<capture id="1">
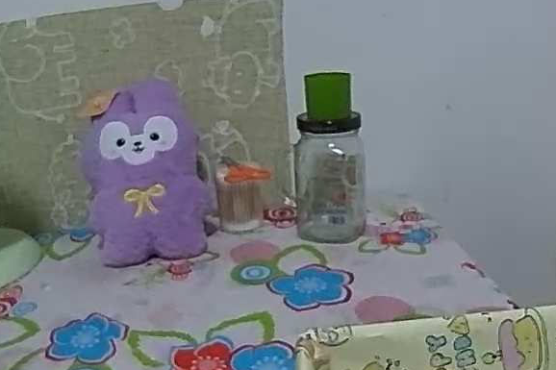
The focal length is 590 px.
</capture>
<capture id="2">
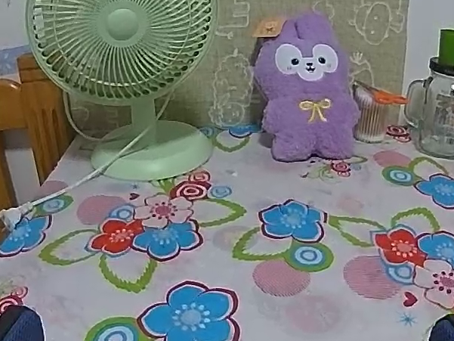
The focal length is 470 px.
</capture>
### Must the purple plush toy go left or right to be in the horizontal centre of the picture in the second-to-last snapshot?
Right

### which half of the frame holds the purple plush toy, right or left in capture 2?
Right

